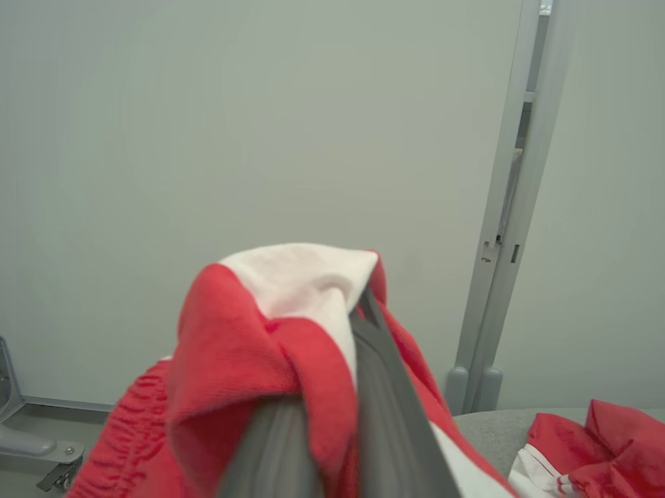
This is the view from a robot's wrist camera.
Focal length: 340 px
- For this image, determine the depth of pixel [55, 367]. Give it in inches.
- 27.6 in.
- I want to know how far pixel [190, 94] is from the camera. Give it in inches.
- 21.6 in.
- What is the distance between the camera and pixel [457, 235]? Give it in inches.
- 24.5 in.
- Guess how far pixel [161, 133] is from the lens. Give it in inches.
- 22.3 in.
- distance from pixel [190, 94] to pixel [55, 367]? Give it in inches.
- 25.4 in.
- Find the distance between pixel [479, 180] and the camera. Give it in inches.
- 23.4 in.
